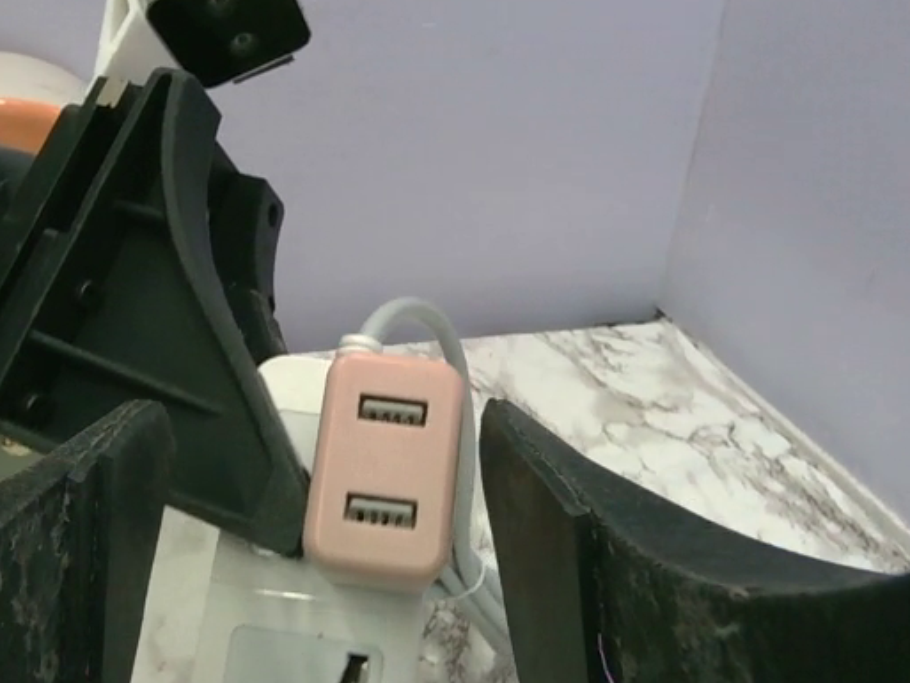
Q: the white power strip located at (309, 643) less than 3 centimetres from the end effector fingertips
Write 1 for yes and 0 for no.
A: 0
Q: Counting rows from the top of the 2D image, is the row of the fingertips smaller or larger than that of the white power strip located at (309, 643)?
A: smaller
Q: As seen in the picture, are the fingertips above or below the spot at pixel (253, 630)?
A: above
